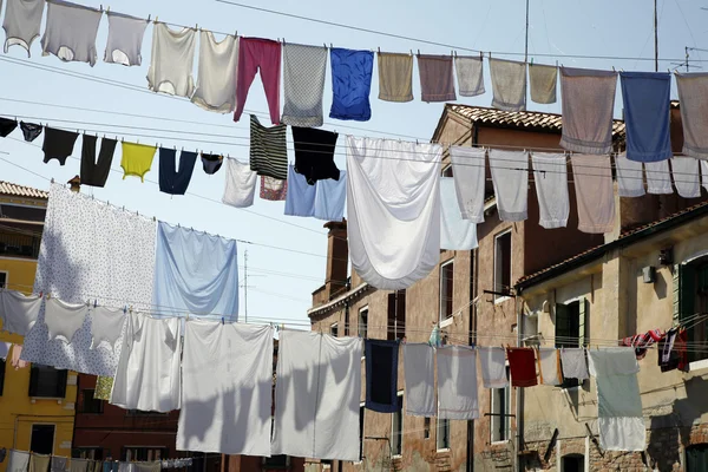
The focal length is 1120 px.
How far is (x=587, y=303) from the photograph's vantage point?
22.0 meters

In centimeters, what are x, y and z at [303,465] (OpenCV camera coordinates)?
(-198, 904, 4425)

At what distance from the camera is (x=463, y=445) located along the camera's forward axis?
86.7 feet

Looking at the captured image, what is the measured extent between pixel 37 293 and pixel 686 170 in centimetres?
1202

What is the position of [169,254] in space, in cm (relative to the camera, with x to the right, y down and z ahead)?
(-363, 36, 2209)

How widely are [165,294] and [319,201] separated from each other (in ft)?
13.8

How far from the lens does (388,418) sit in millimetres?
32531

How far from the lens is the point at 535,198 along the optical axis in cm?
2569

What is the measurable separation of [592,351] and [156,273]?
8.51 m

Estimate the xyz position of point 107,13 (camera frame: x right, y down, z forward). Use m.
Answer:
(-3.72, -3.36, 16.97)

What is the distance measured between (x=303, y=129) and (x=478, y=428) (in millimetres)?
10329

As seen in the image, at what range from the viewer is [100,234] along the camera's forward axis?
72.1 ft

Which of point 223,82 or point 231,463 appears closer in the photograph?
point 223,82

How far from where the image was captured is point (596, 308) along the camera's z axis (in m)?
21.6

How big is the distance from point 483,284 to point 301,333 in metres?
7.83

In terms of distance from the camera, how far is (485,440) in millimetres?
25422

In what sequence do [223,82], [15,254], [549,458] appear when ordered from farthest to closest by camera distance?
[15,254] → [549,458] → [223,82]

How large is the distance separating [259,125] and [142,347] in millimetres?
4485

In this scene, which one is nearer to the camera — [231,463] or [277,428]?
[277,428]

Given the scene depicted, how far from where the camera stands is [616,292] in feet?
67.6

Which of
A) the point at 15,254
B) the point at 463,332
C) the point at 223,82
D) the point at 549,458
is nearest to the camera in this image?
the point at 223,82

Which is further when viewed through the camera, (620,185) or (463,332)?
(463,332)

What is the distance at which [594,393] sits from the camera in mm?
21094
